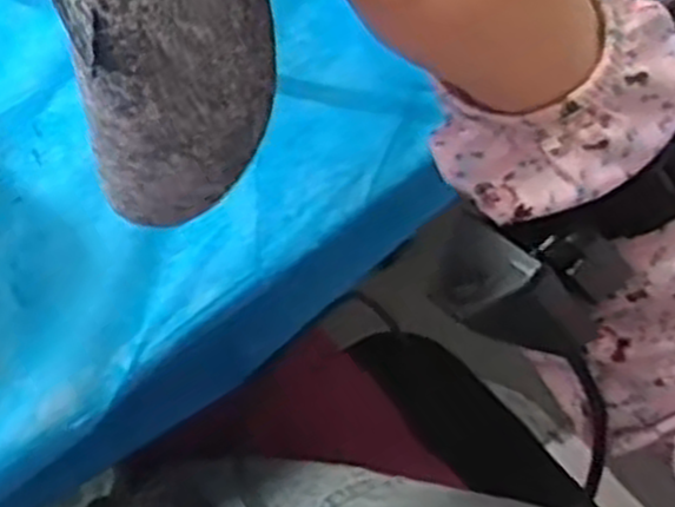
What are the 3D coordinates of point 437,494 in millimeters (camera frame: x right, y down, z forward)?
(41, 113, 462)

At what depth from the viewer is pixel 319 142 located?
0.418 m

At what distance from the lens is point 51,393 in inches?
13.87

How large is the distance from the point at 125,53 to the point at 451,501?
0.320 metres

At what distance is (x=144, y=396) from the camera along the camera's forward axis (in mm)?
476

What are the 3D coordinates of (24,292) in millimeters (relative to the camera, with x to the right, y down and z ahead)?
(-129, 17, 363)

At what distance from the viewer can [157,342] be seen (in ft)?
1.223

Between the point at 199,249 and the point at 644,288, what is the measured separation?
0.163 meters

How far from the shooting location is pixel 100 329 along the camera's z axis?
1.196 feet

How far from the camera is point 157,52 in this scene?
205 mm

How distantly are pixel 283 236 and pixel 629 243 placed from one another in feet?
0.449

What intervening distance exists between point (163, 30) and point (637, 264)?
0.186 m

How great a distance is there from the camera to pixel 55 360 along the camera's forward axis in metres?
0.354

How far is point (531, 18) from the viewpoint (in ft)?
0.819

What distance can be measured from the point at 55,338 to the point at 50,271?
3.0 cm

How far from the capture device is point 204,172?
0.256m

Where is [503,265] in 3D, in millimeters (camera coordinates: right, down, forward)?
(46, 3, 297)
